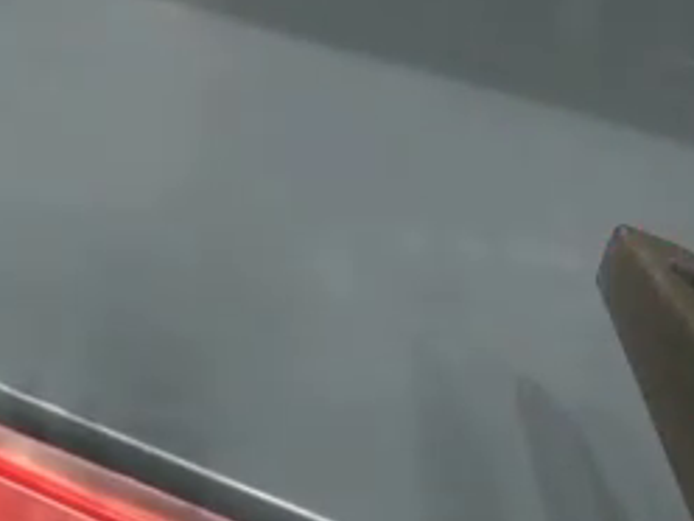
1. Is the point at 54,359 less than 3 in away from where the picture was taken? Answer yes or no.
no
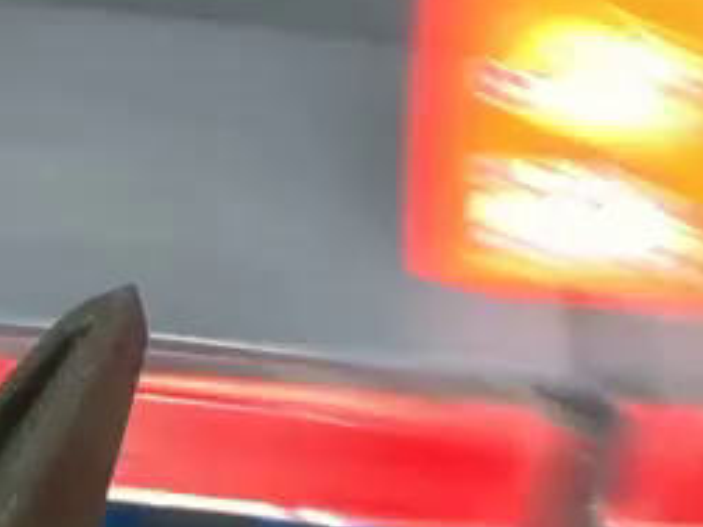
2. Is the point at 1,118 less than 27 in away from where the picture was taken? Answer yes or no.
yes
